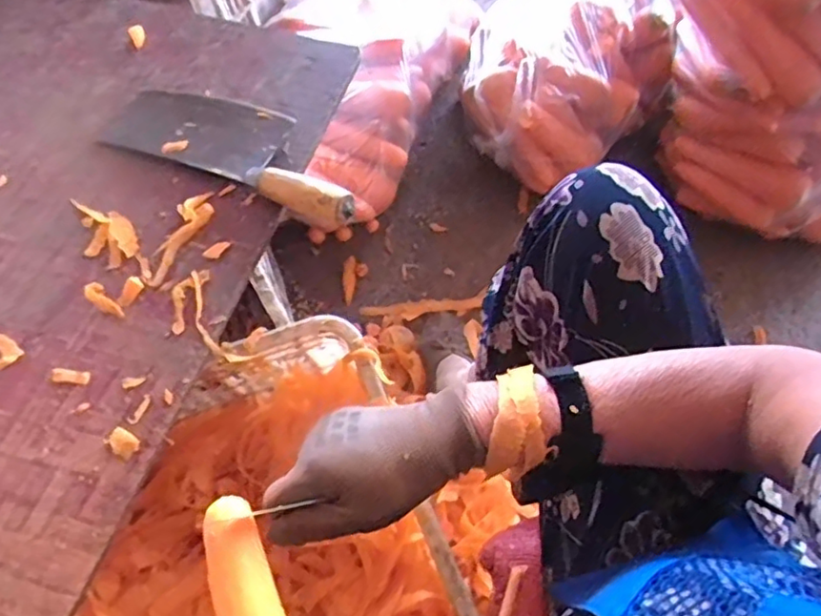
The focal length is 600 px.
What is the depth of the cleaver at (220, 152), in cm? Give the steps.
Opposite edges: (110, 121), (355, 217)
Physical span: about 24.5 cm
Span in pixels = sqrt((355 - 110)^2 + (217 - 121)^2) = 263 px
Distance = focal length * physical span / span in pixels = 600 * 24.5 / 263 = 55.9 cm
